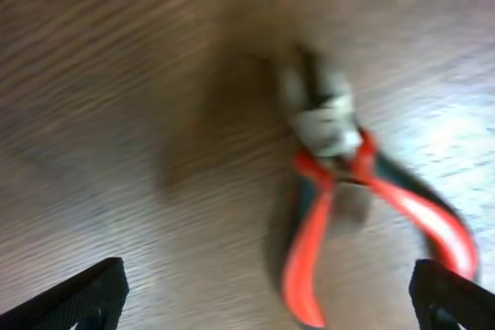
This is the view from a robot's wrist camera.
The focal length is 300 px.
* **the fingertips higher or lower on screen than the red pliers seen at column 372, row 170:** lower
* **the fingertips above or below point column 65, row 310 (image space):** above
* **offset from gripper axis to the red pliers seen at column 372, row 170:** right by 3 centimetres, then up by 3 centimetres
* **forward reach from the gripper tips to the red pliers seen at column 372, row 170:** 1 centimetre
